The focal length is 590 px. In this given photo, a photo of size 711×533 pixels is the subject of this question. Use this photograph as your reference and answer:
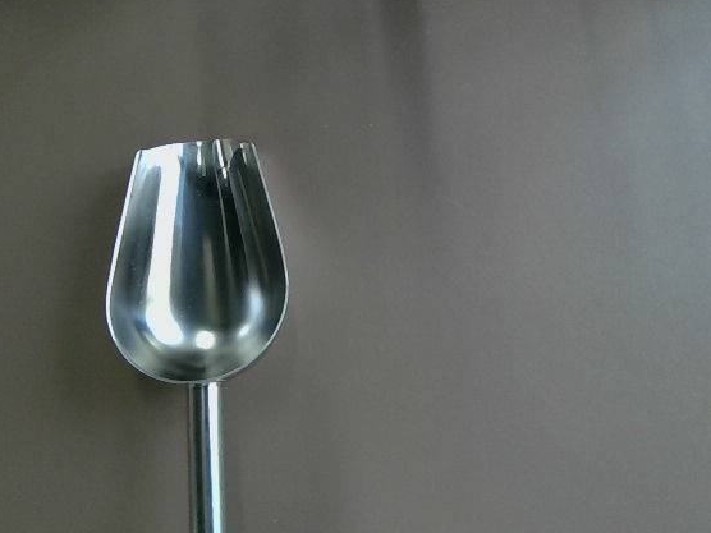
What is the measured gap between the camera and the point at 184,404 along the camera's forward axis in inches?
13.56

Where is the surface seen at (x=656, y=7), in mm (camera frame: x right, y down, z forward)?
(184, -159, 361)

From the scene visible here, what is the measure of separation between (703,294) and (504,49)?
18.6cm

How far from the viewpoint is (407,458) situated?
0.34m

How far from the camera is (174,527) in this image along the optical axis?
0.34m

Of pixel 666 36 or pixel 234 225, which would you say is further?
pixel 666 36

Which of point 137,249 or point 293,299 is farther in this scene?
point 293,299

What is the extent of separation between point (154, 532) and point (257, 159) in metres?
0.22

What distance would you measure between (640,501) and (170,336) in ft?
0.91

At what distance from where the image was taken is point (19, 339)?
1.143 ft

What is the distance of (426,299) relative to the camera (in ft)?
1.14

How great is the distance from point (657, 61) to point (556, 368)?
0.640 feet

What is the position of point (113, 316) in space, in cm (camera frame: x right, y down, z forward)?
(-12.9, 2.6, 31.2)

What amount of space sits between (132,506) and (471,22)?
351mm

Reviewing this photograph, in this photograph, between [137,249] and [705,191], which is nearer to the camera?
[137,249]

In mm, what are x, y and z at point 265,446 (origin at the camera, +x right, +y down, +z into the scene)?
(-52, 104, 342)

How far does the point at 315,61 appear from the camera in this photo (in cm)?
36.1

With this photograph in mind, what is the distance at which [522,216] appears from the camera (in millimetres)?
352

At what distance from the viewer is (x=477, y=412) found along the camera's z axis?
1.124 ft

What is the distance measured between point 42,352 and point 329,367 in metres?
0.17

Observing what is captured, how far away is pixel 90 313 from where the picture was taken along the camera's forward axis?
35.0 centimetres
